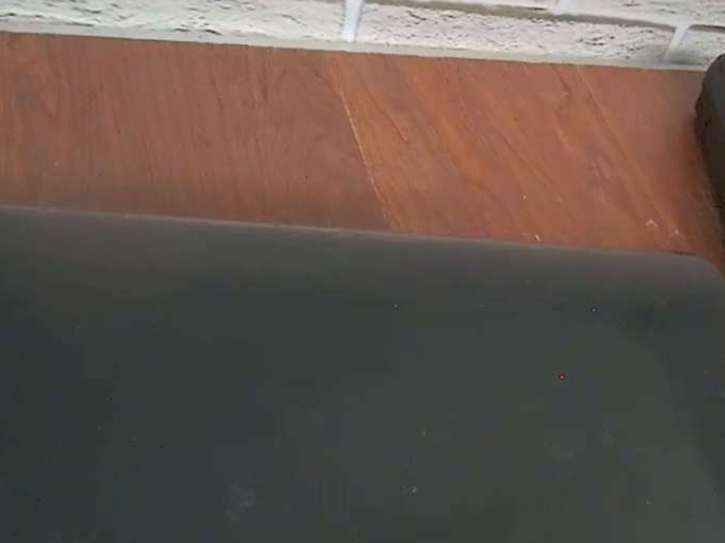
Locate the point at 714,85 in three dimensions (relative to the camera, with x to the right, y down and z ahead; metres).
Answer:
(0.268, -0.133, 0.498)

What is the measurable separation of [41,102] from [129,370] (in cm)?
32.0

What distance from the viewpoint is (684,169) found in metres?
0.504

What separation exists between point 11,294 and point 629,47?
1.884 feet

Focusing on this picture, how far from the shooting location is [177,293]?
0.477 ft

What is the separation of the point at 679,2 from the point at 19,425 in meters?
0.600

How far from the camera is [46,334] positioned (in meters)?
0.137

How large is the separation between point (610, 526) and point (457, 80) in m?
0.409

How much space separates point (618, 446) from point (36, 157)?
1.106 ft

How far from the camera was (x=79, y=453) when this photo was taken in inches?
4.92

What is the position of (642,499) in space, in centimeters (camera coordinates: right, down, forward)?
(5.7, 4.4, 13.5)

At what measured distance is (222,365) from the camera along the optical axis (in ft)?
0.453

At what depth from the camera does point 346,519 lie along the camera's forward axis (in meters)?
0.124

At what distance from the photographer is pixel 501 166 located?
1.514ft

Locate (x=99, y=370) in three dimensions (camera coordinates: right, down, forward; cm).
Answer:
(-4.1, 1.6, 13.3)

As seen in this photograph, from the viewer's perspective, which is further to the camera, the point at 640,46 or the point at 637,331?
the point at 640,46

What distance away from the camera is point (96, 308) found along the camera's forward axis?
0.141 metres

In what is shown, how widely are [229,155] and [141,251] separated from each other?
10.89 inches

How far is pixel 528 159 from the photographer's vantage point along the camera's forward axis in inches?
18.53
